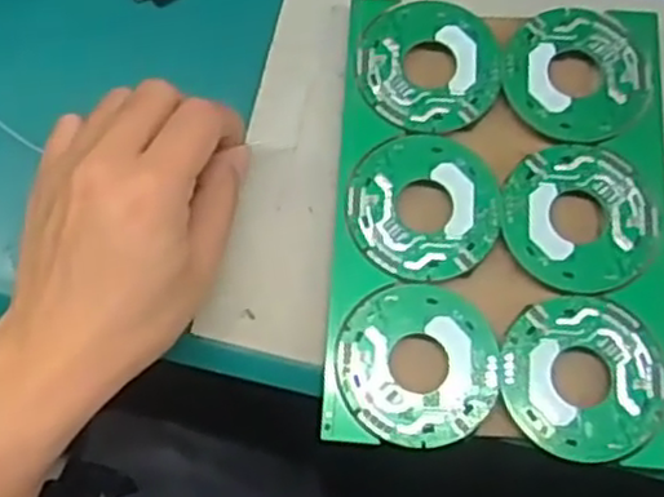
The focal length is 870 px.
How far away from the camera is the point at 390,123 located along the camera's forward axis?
0.413 metres

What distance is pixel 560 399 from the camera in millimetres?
383

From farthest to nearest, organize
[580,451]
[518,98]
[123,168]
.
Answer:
[518,98], [580,451], [123,168]

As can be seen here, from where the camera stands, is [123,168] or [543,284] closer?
[123,168]

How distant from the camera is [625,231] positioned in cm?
40.2

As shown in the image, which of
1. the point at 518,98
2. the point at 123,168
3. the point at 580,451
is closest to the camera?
the point at 123,168

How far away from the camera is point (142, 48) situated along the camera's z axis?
437 millimetres

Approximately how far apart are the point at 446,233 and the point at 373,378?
0.240 feet

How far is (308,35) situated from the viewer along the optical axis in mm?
436

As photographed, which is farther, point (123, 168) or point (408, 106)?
point (408, 106)

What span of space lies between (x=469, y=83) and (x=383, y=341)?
130 millimetres

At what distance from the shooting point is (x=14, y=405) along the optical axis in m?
0.338

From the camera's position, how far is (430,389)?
15.07 inches

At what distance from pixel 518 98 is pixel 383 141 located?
68 mm

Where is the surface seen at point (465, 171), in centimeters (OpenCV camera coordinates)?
(6.1, -3.6, 40.6)

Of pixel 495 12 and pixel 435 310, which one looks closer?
pixel 435 310

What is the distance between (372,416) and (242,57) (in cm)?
18.6

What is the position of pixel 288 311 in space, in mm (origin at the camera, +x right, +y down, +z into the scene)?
(-20, 29, 403)

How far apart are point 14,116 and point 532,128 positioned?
0.831 feet

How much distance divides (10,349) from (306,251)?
0.140m

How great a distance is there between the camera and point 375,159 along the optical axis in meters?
0.409

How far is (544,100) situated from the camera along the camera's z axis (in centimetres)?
41.4

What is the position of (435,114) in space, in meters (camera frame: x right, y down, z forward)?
(0.049, -0.064, 0.413)
